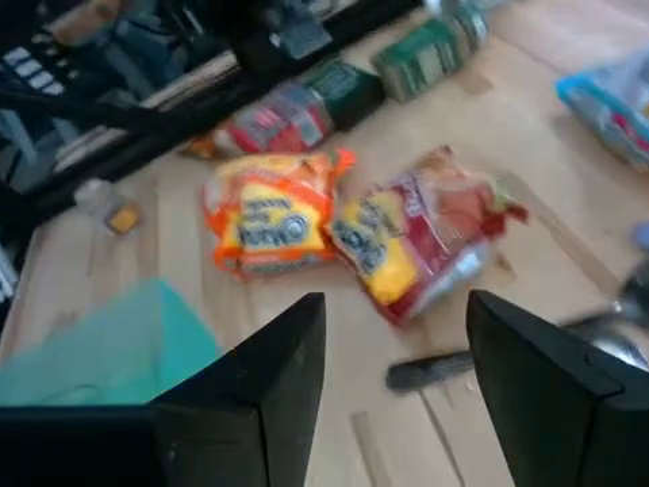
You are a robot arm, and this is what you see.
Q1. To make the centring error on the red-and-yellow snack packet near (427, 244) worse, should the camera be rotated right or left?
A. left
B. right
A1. A

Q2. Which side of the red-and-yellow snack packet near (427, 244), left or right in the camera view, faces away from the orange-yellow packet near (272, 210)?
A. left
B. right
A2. B

